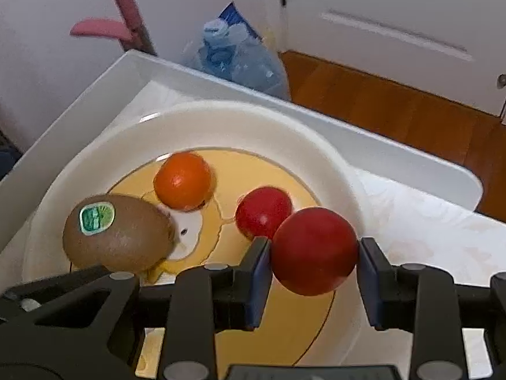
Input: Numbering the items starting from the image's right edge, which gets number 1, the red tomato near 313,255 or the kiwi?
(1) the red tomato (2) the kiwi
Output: 1
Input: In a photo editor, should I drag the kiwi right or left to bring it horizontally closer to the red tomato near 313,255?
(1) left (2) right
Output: 2
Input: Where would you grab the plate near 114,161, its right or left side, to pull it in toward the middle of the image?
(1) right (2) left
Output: 1
